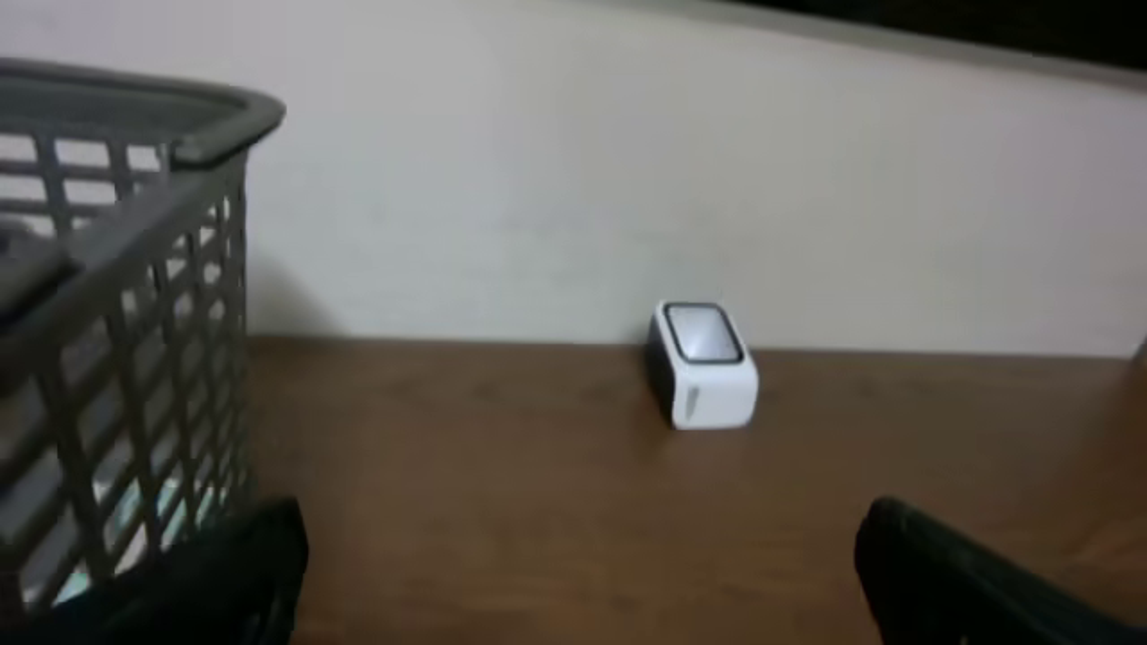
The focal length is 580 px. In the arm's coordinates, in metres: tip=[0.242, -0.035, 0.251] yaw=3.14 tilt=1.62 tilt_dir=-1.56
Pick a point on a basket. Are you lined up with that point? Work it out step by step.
Basket: at (126, 144)
Going straight down, the gripper lands: below the picture
Error right in the picture ≈ -0.264 m
Error up in the picture ≈ 0.273 m
Picture right, in the arm's axes = (cos(yaw), sin(yaw)) = (cos(3.14), sin(3.14)) = (-1.000, 0.002)
Picture up, in the arm's axes = (-sin(yaw), cos(yaw)) = (-0.002, -1.000)
Move = error right × picture right + error up × picture up = -0.264 × (-1.000, 0.002) + 0.273 × (-0.002, -1.000) = (0.263, -0.274) m
Target = tip + move = (0.242, -0.035) + (0.263, -0.274) = (0.505, -0.309) m
Distance to move = √(0.263² + (-0.274)²) = 0.380 m
Lined up (within 0.02 m)? 0.380 ≥ 0.02, so no
